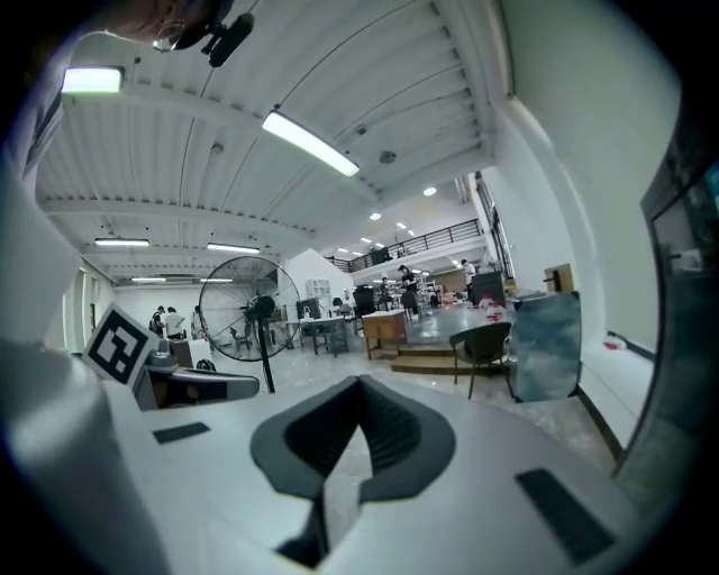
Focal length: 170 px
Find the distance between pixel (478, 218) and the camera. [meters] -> 4.18
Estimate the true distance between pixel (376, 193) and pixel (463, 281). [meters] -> 3.78
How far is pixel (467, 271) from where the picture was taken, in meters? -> 4.50
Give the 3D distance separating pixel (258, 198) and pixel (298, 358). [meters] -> 3.12
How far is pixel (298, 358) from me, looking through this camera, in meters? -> 3.21
